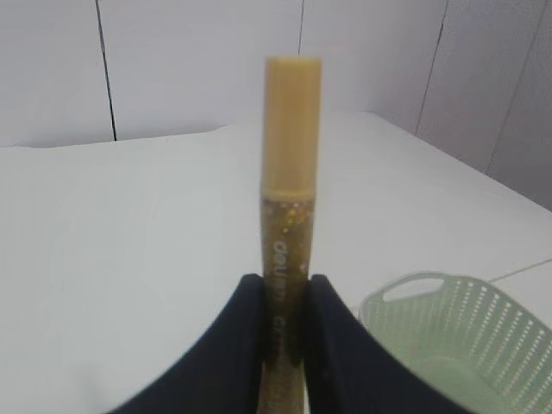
Going by depth from the camera, is the spot at [407, 224] the nearer one relative to the spot at [161, 307]?
No.

Compute the depth of the spot at [34, 394] in camera coordinates.
14.6 in.

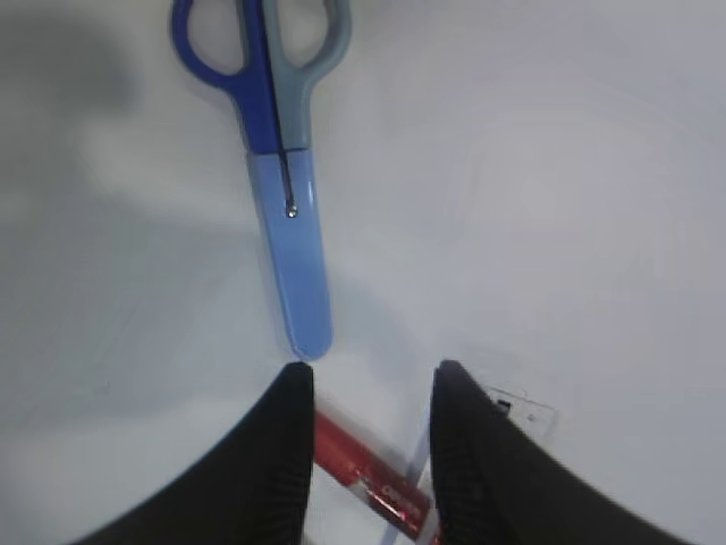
Going by depth from the camera, is the spot at [323, 69] the nearer one relative to the spot at [616, 432]?
Yes.

Compute the depth of the spot at [539, 97] in camera coordinates.
7.1 in.

